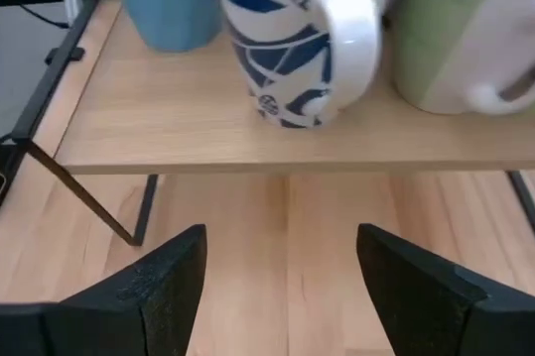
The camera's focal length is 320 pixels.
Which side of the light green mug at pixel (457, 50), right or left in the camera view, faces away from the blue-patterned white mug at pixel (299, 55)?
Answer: right
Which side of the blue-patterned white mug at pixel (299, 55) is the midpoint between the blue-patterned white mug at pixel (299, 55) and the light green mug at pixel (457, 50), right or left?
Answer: right
